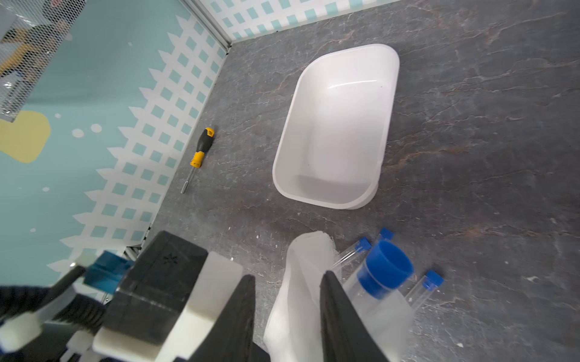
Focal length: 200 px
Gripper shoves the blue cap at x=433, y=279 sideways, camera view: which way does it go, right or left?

Right.

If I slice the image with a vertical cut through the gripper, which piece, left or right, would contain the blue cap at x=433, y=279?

Right.

